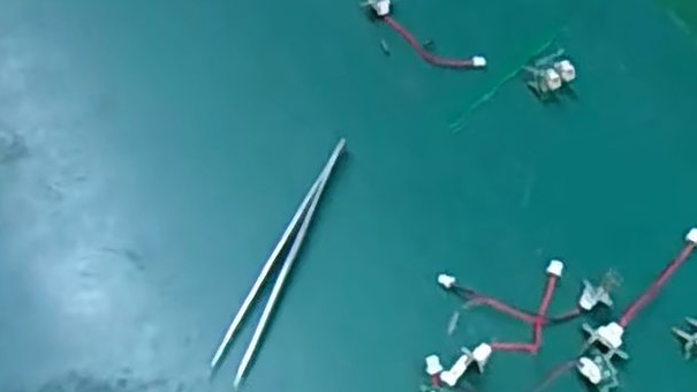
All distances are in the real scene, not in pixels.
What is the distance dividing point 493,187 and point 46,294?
0.560 ft

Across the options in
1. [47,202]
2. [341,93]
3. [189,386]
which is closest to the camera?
[189,386]

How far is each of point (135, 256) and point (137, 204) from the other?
24 millimetres

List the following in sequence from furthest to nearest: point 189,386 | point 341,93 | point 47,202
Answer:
point 341,93, point 47,202, point 189,386

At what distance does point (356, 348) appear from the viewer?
11.78 inches

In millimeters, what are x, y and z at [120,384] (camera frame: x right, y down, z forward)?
(-75, 62, 289)

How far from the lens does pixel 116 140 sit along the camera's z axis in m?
0.355

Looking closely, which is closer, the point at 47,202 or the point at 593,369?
the point at 593,369

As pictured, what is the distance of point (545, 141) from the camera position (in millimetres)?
362

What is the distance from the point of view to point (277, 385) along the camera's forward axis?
0.957ft

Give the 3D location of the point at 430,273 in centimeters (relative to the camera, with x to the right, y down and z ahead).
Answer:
(2.8, 2.7, 32.0)

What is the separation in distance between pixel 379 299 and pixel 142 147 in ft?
0.379

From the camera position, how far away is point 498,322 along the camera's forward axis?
30.9cm

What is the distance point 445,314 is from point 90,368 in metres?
0.121

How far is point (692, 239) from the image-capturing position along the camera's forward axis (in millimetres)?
335

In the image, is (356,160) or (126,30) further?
(126,30)

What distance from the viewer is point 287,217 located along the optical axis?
32.4cm

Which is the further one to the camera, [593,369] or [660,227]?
[660,227]

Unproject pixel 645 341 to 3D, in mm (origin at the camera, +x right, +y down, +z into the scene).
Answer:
(98, 48, 309)

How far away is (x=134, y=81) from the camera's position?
0.377m

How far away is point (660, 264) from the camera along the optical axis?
1.081 ft

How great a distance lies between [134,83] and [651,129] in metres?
0.210

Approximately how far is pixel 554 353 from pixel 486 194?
0.224 ft
